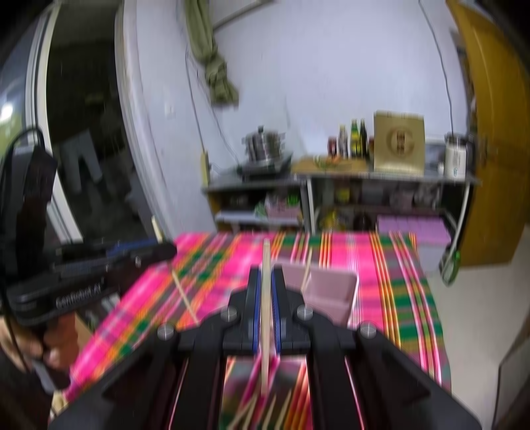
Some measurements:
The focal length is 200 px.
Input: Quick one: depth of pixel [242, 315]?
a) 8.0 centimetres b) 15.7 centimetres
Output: a
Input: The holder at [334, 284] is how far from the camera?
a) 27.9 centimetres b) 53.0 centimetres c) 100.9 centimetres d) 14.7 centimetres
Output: a
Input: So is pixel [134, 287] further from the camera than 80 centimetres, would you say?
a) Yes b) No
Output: b
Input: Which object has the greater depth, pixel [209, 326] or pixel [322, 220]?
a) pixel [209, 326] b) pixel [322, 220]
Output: b
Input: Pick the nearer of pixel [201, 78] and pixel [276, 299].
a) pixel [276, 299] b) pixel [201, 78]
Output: a
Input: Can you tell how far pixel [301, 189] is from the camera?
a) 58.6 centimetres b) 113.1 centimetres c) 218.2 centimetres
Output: b
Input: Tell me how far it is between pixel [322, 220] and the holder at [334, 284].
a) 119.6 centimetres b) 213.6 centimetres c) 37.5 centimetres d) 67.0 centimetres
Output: a
